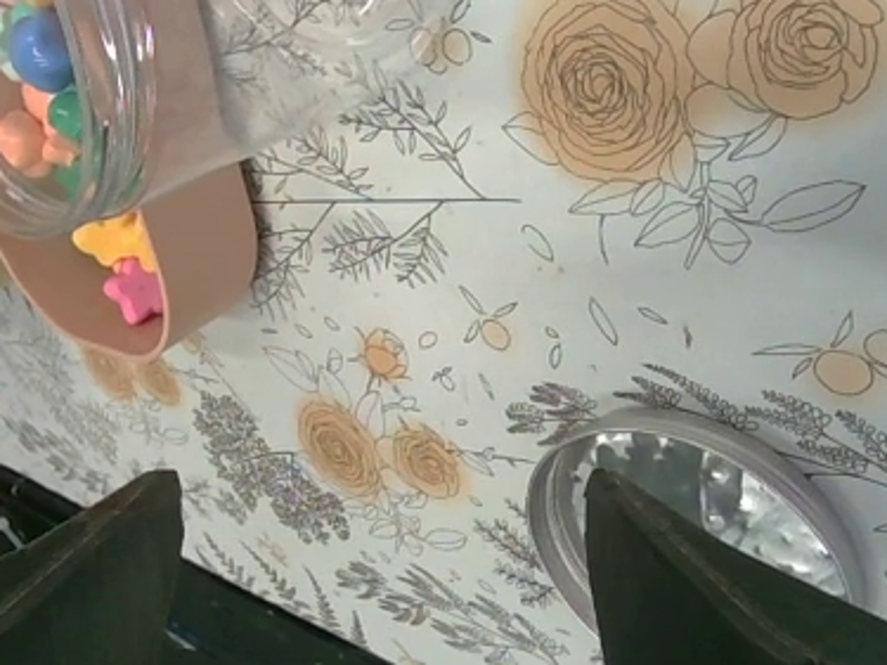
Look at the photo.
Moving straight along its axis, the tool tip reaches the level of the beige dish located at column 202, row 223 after 12.5cm.
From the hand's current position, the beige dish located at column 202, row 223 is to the left.
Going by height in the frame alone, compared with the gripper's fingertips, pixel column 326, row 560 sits lower.
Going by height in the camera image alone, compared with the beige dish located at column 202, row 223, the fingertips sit lower.
